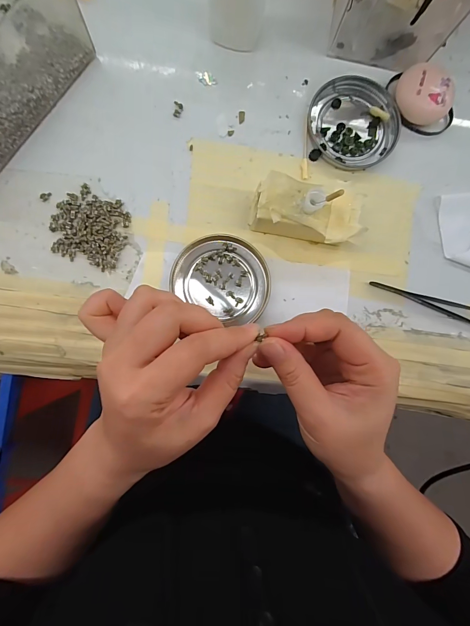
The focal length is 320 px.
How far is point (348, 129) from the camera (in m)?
0.275
